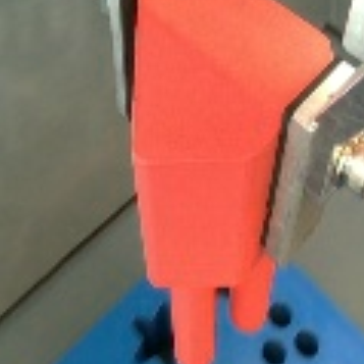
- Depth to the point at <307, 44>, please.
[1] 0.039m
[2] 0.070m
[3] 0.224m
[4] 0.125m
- [4]
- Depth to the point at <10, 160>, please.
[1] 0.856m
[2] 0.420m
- [2]
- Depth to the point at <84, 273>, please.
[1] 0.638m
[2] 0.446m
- [2]
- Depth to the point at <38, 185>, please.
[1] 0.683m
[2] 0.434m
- [2]
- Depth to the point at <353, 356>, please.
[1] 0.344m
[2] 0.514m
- [1]
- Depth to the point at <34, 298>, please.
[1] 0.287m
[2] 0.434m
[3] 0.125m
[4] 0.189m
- [2]
